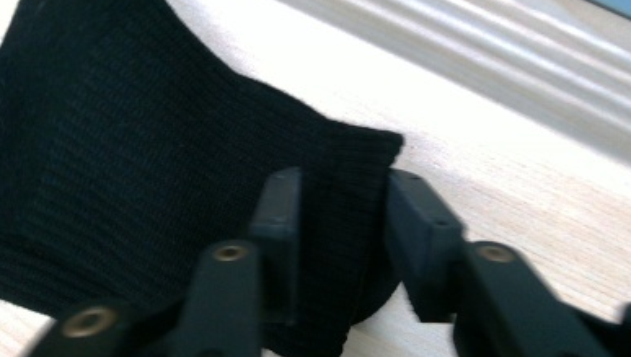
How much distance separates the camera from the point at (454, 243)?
2.8 in.
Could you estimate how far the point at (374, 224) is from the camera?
3.8 in.
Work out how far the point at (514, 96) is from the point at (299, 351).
4.3 in.
